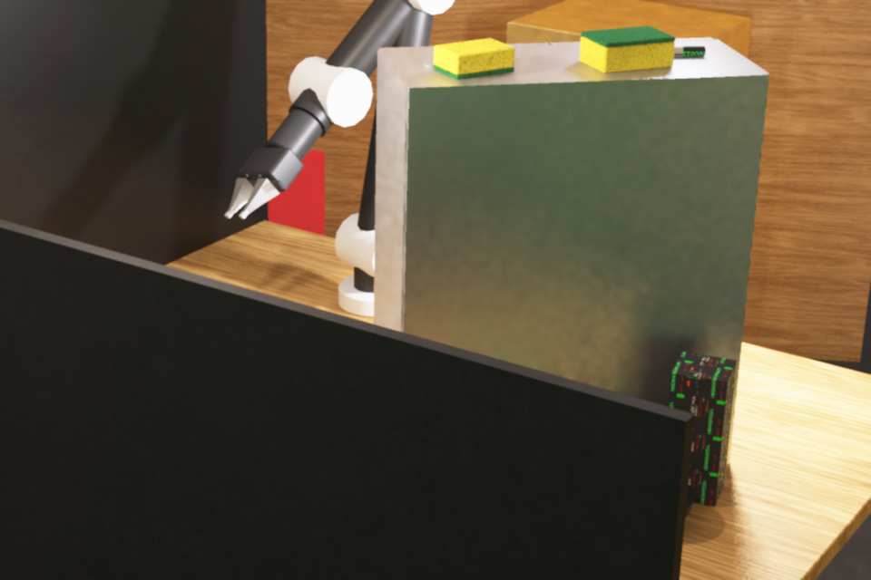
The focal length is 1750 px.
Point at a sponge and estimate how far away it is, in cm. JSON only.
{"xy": [627, 49], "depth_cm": 227.4}
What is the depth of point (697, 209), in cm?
234.3
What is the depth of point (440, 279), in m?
2.296
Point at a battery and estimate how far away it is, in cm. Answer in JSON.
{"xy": [689, 51], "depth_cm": 235.9}
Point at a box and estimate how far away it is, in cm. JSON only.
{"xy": [713, 412], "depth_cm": 234.1}
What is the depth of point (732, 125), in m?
2.307
